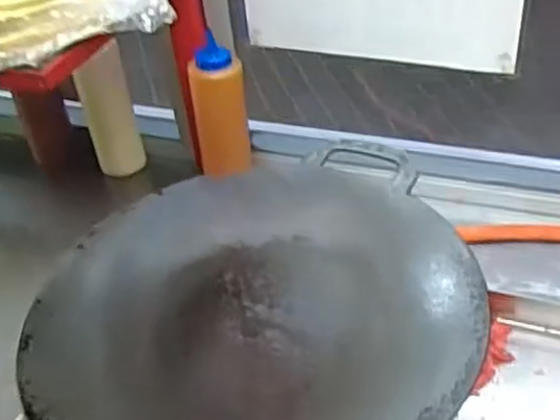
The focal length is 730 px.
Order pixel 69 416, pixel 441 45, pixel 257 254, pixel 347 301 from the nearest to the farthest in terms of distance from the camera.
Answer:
pixel 69 416 < pixel 347 301 < pixel 257 254 < pixel 441 45

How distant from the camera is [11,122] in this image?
3.371ft

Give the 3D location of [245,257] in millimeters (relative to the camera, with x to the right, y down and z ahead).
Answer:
(-28, 40, 607)

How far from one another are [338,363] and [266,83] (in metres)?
0.509

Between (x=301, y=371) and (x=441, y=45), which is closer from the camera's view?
(x=301, y=371)

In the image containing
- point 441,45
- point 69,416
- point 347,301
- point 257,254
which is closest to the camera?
point 69,416

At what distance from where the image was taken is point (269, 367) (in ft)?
1.698

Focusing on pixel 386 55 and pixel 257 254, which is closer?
pixel 257 254

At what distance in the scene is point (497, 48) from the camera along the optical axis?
28.95 inches

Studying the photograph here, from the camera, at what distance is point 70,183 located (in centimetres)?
99.0

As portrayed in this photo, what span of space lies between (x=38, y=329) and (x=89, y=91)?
1.388 feet

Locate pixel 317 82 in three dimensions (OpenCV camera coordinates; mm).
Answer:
(52, -173, 1003)

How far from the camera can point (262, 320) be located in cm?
55.4

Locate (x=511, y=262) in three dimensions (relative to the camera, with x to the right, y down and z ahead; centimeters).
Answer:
(24.9, 5.6, 77.1)

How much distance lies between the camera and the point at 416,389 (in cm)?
46.6

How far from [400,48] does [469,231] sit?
21.0 centimetres

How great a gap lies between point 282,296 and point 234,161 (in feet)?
1.180

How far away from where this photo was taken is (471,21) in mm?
731

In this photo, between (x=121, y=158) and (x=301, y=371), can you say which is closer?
(x=301, y=371)

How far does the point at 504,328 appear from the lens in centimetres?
65.4

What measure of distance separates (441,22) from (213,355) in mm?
423

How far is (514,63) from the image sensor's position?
2.418ft

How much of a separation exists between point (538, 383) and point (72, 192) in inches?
25.49
